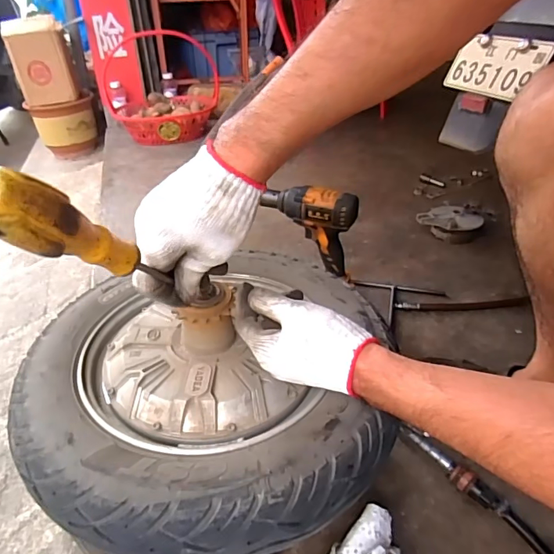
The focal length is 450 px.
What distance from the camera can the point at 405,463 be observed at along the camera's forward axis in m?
0.62

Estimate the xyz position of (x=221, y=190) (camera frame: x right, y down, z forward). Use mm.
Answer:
(-41, -63, 332)

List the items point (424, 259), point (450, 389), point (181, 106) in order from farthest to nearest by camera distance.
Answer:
point (181, 106)
point (424, 259)
point (450, 389)

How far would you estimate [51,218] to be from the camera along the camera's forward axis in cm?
22.2

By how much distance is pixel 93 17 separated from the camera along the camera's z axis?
195.7 centimetres

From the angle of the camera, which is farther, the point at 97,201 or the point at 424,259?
the point at 97,201

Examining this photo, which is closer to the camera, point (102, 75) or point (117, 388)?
point (117, 388)

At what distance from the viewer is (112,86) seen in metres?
2.05

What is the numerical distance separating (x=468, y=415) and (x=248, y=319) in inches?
7.97

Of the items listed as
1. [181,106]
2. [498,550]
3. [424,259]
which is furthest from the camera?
[181,106]

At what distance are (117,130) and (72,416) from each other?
6.499 ft

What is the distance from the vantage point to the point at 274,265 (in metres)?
0.60

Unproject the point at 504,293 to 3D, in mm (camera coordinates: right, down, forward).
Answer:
(467, 35, 946)

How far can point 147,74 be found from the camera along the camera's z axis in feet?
6.98

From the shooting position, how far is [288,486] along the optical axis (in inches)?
13.54

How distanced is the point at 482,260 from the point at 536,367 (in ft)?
1.79

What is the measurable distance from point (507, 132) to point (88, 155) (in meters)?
2.10

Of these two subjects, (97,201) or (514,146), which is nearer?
(514,146)

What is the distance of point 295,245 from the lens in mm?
1129

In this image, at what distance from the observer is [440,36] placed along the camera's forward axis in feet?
1.03

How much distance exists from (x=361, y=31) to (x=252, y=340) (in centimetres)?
25.5

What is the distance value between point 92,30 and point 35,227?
7.161 feet

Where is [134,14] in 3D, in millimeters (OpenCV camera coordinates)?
(-649, -1188, 2065)
